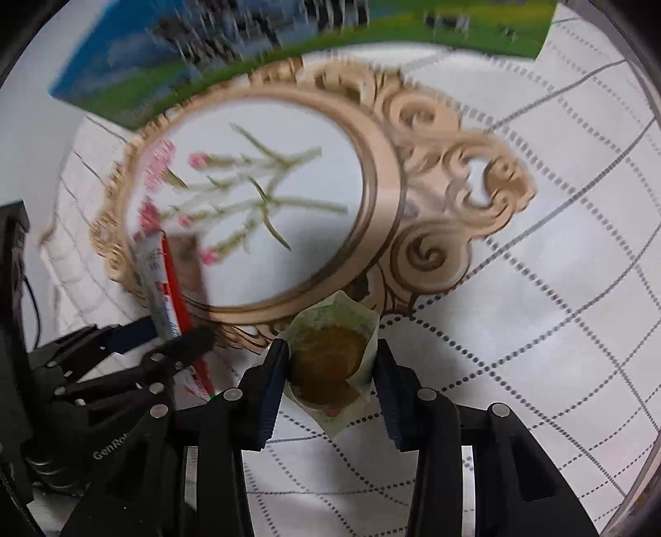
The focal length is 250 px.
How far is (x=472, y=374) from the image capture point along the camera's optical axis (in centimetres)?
13.2

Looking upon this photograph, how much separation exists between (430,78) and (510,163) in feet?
0.23

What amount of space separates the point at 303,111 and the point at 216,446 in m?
0.17

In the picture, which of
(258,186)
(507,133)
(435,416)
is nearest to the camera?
(435,416)

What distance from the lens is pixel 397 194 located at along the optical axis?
13.0 cm

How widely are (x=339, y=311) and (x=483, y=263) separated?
83mm

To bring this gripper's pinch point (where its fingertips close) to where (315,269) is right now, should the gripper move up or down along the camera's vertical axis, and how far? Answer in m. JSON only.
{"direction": "up", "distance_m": 0.042}

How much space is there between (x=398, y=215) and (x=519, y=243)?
0.237 ft

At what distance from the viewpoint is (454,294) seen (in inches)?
5.16

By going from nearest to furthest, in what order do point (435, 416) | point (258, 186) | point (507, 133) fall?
point (435, 416) < point (507, 133) < point (258, 186)

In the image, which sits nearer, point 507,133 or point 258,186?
point 507,133

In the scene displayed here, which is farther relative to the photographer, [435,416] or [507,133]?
[507,133]

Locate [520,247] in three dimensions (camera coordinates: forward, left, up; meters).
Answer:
(0.114, -0.103, 0.018)

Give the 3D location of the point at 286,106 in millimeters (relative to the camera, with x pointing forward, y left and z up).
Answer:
(137, 33, 115)

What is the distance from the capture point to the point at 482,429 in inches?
2.40

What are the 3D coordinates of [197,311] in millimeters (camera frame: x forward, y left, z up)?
(179, 111, -26)

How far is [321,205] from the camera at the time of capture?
14.2 centimetres

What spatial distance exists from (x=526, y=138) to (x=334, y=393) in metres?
0.17

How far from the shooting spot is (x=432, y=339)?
5.44 inches

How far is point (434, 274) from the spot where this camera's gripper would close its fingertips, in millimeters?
66

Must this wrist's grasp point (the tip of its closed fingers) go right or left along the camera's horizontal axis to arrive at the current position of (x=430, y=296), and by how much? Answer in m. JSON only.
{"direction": "right", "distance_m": 0.051}

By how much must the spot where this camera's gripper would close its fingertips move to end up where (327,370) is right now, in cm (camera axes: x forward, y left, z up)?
(-3.0, 0.5, -0.1)

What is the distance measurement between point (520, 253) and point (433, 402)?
101 millimetres

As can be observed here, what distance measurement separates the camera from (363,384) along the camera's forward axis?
103mm

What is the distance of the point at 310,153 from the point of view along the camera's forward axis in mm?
138

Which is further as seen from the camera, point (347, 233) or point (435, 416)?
point (347, 233)

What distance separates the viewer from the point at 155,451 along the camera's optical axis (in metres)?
0.04
